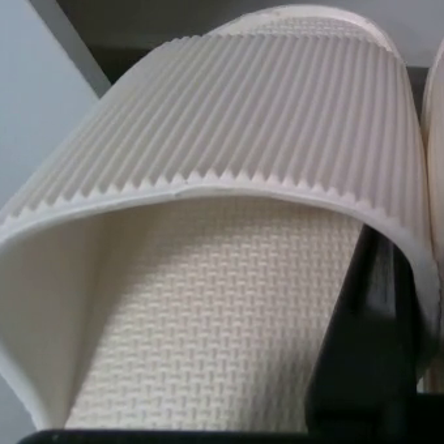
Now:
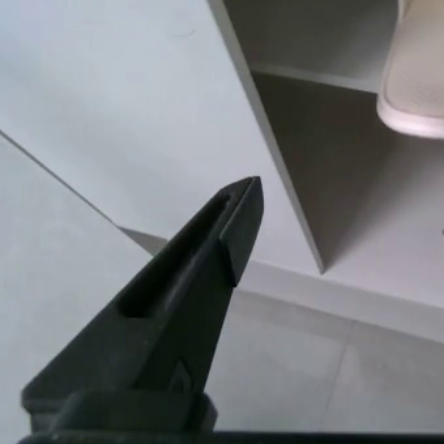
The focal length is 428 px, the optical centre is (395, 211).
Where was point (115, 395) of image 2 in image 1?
on the gripper
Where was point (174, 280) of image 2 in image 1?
on the gripper
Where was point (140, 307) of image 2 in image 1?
on the gripper
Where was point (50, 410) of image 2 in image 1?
on the gripper
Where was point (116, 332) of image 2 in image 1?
on the gripper
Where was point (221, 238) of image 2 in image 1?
on the gripper
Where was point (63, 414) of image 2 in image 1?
on the gripper
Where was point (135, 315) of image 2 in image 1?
on the gripper
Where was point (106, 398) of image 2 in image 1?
on the gripper
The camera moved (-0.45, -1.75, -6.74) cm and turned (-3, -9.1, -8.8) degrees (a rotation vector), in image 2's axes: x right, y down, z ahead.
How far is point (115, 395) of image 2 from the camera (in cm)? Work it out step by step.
In image 1: it moves with the camera, so can't triangulate
Depth ~ 5.9 cm
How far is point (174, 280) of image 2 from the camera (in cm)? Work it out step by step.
In image 1: it moves with the camera, so can't triangulate
Depth ~ 8.3 cm
